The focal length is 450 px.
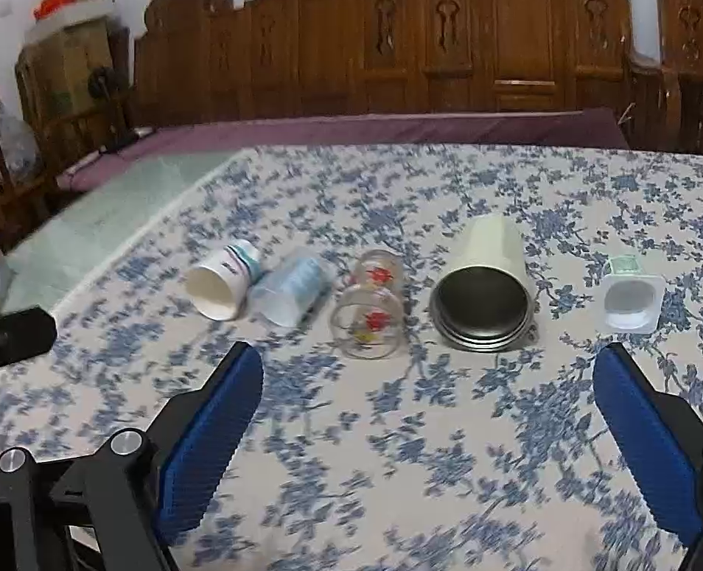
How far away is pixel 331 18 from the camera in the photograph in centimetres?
142.0

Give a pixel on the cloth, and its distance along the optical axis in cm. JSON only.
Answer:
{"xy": [467, 468], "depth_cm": 31.0}

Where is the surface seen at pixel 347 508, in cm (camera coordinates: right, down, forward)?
(-0.8, 16.2, 30.4)

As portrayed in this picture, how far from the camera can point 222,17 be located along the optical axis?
1584 millimetres

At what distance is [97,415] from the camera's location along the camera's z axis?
0.409 metres

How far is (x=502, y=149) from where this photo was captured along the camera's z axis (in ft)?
2.537

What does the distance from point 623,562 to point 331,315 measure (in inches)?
14.18

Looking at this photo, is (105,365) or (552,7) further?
(552,7)

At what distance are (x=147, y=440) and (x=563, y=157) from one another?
2.581 ft

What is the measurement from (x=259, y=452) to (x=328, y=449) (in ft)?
0.193

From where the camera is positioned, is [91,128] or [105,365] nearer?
[105,365]

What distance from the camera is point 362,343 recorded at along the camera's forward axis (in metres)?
0.440

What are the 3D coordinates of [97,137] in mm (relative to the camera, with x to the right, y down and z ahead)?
(-1200, -623, 1781)

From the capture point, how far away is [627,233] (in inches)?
19.68

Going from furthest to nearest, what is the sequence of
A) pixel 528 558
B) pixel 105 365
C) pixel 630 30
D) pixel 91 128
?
1. pixel 91 128
2. pixel 630 30
3. pixel 105 365
4. pixel 528 558

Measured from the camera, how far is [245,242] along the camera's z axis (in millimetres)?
543

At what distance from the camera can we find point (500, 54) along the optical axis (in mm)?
1250

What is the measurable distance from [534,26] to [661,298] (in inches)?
47.14
